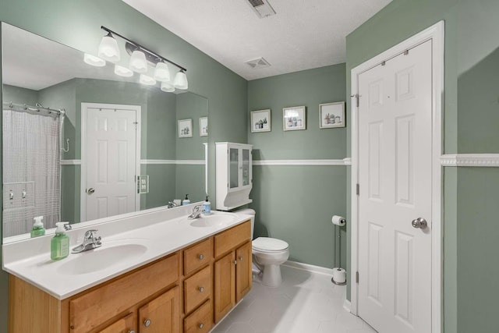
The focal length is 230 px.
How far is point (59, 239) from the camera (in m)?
1.18
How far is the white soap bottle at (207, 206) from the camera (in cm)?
225.6
